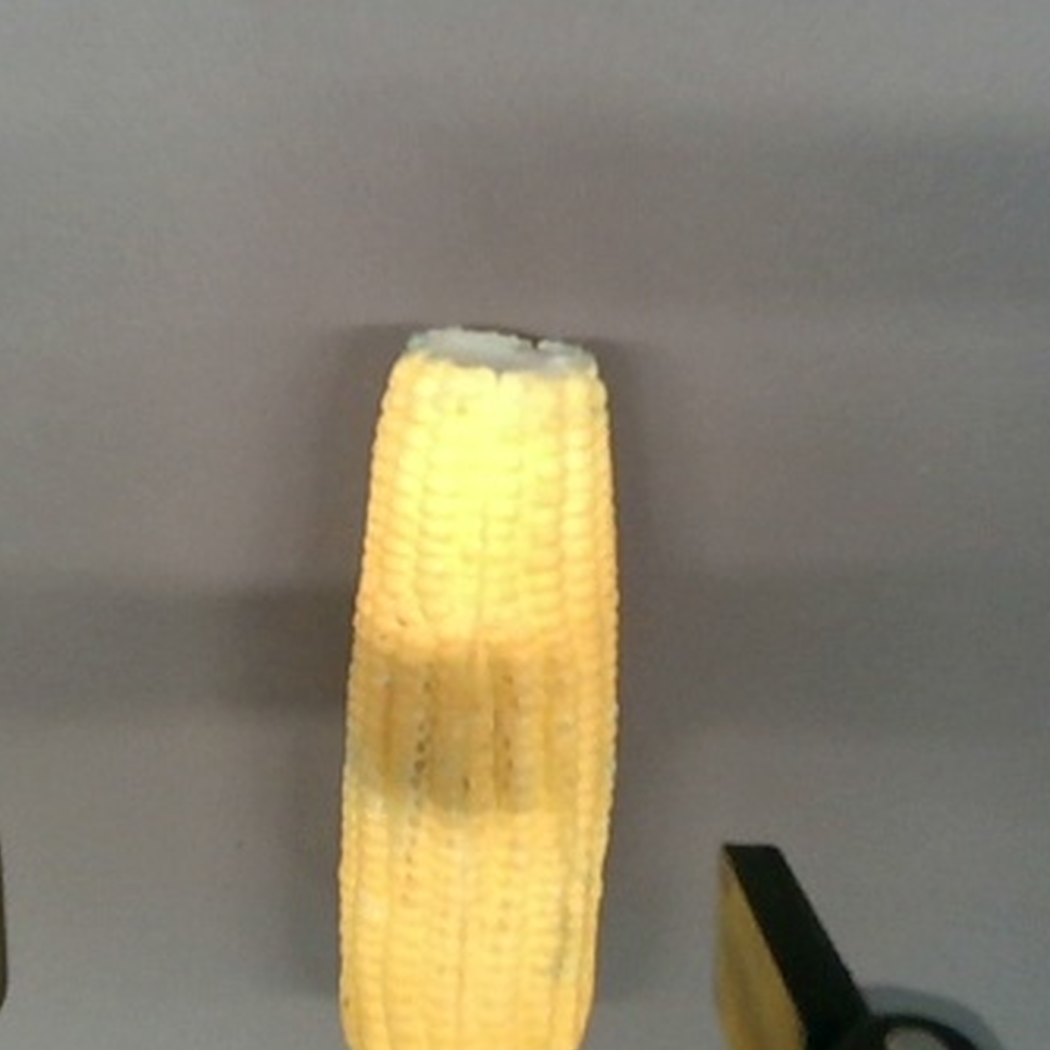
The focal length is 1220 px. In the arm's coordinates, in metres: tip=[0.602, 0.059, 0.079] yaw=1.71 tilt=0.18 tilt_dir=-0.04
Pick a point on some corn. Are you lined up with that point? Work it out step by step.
Corn: pixel (482, 693)
Where the gripper would land: (391, 716)
Offset right in the image ≈ 0.015 m
Offset up in the image ≈ 0.006 m
Image right, in the arm's axes = (cos(yaw), sin(yaw)) = (cos(1.71), sin(1.71)) = (-0.139, 0.990)
Image up, in the arm's axes = (-sin(yaw), cos(yaw)) = (-0.990, -0.139)
Move = offset right × image right + offset up × image up = 0.015 × (-0.139, 0.990) + 0.006 × (-0.990, -0.139) = (-0.008, 0.014) m
Target = tip + move = (0.602, 0.059) + (-0.008, 0.014) = (0.594, 0.073) m
Length of the move = √((-0.008)² + 0.014²) = 0.016 m
Lined up (within 0.02 m)? 0.016 < 0.02, so yes
